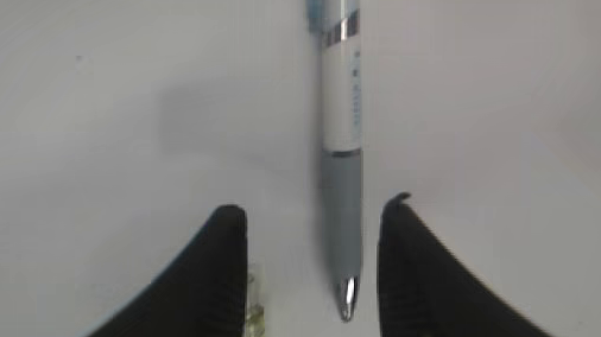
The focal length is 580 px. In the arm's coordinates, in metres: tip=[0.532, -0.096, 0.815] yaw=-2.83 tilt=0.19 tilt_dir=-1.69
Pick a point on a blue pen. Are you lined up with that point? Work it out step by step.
Blue pen: pixel (341, 101)
Where the gripper would land: (296, 161)
Gap right in the picture ≈ 0.012 m
Gap up in the picture ≈ 0.019 m
Picture right, in the arm's axes = (cos(yaw), sin(yaw)) = (cos(-2.83), sin(-2.83)) = (-0.952, -0.307)
Picture up, in the arm's axes = (-sin(yaw), cos(yaw)) = (0.307, -0.952)
Move = gap right × picture right + gap up × picture up = 0.012 × (-0.952, -0.307) + 0.019 × (0.307, -0.952) = (-0.006, -0.022) m
Target = tip + move = (0.532, -0.096) + (-0.006, -0.022) = (0.526, -0.118) m
Length of the move = √((-0.006)² + (-0.022)²) = 0.023 m
Lined up (within 0.02 m)? 0.023 ≥ 0.02, so no
